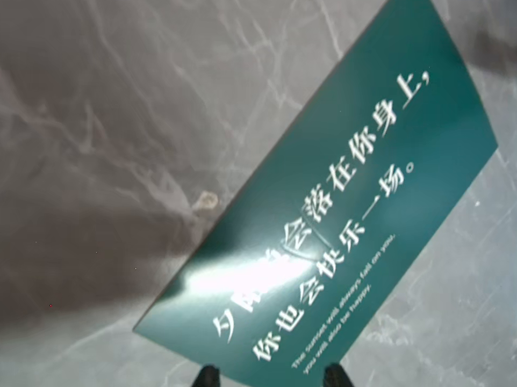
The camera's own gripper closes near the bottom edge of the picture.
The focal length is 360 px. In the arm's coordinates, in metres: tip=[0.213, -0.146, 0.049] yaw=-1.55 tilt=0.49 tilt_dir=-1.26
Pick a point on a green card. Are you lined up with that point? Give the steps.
Green card: pixel (269, 302)
Spot straight below the gripper: (226, 301)
Error right in the picture ≈ 0.017 m
Error up in the picture ≈ -0.006 m
Picture right, in the arm's axes = (cos(yaw), sin(yaw)) = (cos(-1.55), sin(-1.55)) = (0.021, -1.000)
Picture up, in the arm's axes = (-sin(yaw), cos(yaw)) = (1.000, 0.021)
Move = error right · picture right + error up · picture up = 0.017 · (0.021, -1.000) + (-0.006) · (1.000, 0.021) = (-0.006, -0.017) m
Target = tip + move = (0.213, -0.146) + (-0.006, -0.017) = (0.207, -0.163) m
Length of the move = √((-0.006)² + (-0.017)²) = 0.018 m
Lined up (within 0.02 m)? 0.018 < 0.02, so yes
